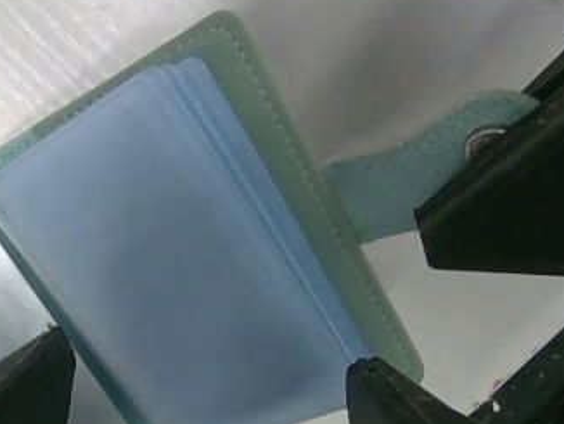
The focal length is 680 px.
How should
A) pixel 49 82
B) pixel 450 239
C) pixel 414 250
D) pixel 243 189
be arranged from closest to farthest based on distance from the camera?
1. pixel 450 239
2. pixel 243 189
3. pixel 49 82
4. pixel 414 250

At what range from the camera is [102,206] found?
16.3 cm

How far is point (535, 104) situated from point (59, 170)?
0.348ft

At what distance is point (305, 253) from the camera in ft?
0.514

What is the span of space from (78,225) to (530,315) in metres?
0.143

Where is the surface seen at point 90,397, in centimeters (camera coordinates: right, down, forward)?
(-5.3, 5.1, 18.0)

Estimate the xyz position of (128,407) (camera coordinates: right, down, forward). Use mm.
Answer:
(-43, 54, 181)

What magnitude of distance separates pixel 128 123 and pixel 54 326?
62 mm

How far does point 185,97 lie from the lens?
150 mm

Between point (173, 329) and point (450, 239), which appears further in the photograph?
point (173, 329)

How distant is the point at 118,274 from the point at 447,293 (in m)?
0.102

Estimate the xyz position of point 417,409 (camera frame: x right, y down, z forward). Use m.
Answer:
(0.021, 0.031, 0.106)

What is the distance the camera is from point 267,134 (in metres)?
0.152

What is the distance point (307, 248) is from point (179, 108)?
0.139 ft

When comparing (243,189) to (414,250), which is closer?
(243,189)

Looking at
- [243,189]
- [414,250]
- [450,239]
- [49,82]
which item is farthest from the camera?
[414,250]

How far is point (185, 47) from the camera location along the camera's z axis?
157mm

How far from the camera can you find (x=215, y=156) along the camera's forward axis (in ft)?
0.503

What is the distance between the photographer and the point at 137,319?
0.560 ft

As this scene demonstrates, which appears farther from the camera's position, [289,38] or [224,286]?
[289,38]

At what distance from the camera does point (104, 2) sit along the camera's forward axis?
0.583 feet

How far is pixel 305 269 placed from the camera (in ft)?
0.517

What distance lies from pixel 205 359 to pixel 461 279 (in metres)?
0.087
